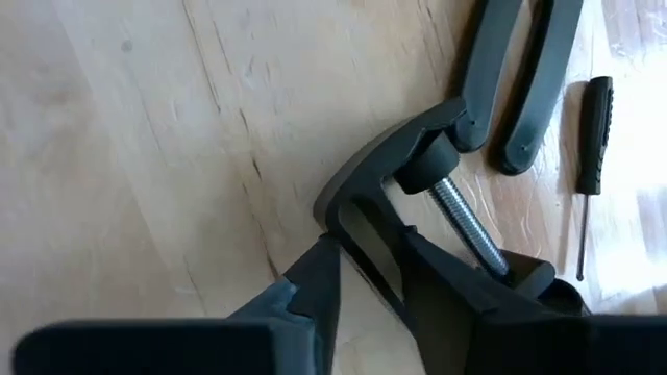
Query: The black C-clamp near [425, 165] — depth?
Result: Close to 10.1 centimetres.
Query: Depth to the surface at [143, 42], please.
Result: The depth is 9.8 centimetres.
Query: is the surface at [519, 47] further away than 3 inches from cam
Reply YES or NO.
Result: YES
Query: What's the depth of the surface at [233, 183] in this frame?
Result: Its depth is about 10.9 centimetres.
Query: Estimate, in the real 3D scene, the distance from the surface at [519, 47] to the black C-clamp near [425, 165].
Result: Looks like 7.7 centimetres.
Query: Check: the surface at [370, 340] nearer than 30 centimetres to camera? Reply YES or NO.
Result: YES
